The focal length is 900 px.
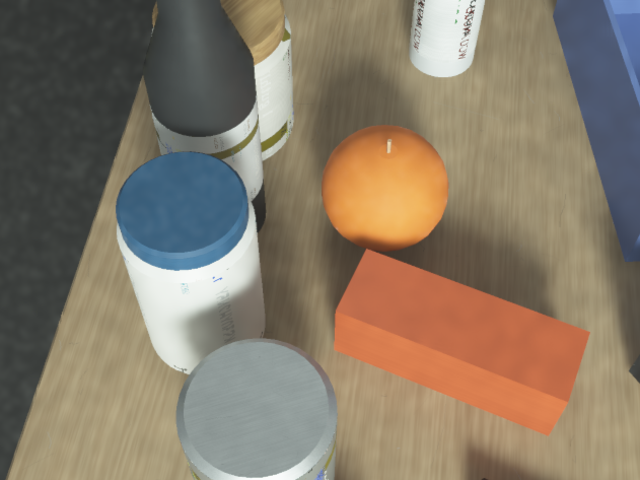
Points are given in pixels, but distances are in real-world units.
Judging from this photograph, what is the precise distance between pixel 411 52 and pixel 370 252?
0.21 metres

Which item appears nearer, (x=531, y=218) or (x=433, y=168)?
(x=433, y=168)

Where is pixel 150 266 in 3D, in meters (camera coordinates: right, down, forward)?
(-0.083, 0.013, 0.443)

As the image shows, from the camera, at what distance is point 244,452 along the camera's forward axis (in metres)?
0.40

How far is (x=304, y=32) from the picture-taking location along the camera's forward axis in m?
0.70

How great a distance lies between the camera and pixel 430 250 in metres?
0.59

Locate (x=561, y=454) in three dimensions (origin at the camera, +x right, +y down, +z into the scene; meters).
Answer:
(0.137, 0.121, 0.513)

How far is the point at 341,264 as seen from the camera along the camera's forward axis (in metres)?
0.58

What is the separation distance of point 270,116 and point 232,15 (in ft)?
0.23

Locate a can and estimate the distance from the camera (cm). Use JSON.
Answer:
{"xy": [259, 416], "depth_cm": 40.8}

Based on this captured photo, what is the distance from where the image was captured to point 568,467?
0.51 metres

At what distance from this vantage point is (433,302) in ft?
1.68

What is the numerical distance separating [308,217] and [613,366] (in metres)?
0.21

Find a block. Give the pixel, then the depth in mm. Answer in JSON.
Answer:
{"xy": [459, 341], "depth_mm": 498}

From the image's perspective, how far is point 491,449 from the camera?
515mm

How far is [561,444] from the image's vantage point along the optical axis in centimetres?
51.6

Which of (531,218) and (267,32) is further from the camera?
(531,218)

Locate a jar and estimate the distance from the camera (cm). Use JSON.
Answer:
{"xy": [191, 255], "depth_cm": 42.9}

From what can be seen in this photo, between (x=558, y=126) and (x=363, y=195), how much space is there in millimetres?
191
